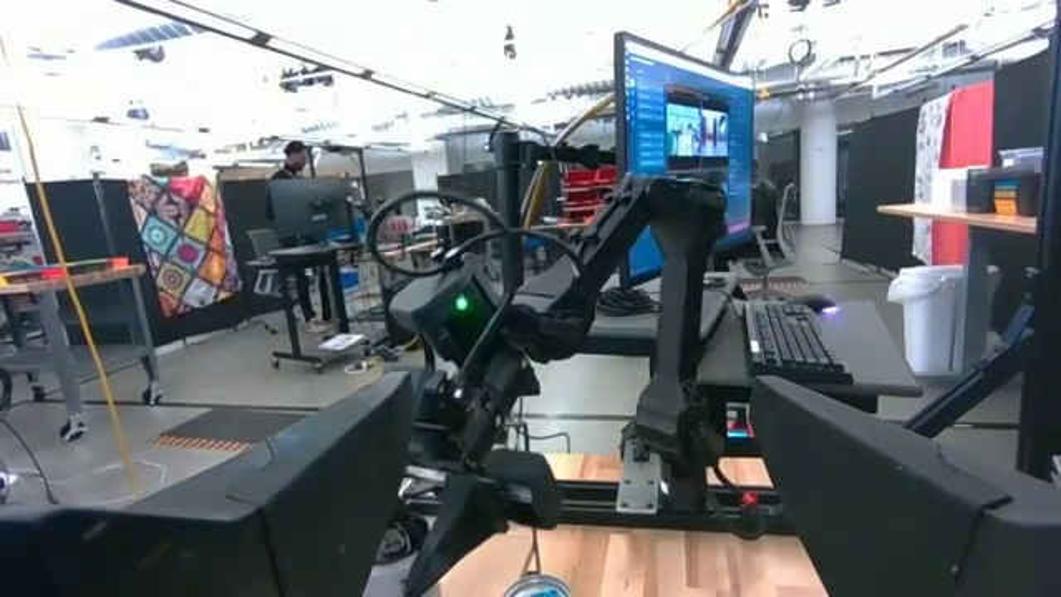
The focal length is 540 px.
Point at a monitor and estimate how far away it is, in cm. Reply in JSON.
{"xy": [310, 199], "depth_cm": 399.6}
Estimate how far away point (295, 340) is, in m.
4.297
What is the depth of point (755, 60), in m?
5.094
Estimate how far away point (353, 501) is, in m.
0.079
